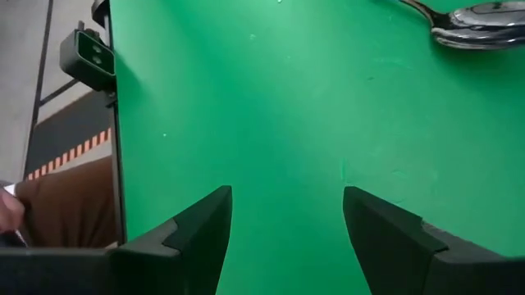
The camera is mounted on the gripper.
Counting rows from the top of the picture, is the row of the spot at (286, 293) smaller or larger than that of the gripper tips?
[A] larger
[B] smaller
A
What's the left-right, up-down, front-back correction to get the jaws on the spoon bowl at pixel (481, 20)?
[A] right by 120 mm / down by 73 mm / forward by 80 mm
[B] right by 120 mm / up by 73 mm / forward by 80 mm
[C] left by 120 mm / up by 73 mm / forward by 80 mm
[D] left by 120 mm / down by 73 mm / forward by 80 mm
B
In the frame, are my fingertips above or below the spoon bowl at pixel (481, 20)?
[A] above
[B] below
B
